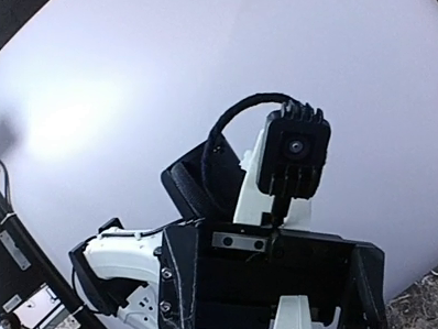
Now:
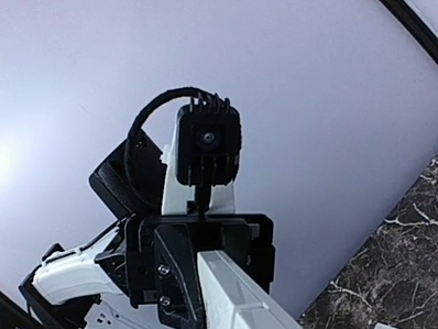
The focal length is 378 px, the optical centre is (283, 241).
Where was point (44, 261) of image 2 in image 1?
[100, 233]
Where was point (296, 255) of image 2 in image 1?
hidden
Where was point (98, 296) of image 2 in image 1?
[145, 282]
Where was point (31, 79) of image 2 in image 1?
[121, 50]
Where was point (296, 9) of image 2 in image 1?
[395, 47]
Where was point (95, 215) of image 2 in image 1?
[155, 198]
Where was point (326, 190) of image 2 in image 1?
[383, 230]
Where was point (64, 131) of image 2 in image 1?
[143, 109]
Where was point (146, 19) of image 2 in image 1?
[250, 20]
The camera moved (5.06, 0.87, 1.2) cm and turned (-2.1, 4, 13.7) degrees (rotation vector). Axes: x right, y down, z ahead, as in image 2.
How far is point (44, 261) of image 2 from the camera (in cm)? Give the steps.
Match in image 1: (100, 233)
Lens distortion: too large to triangulate
Depth ~ 44.4 cm
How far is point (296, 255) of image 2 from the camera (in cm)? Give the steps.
Match in image 1: hidden, so can't triangulate
Depth ~ 75.0 cm
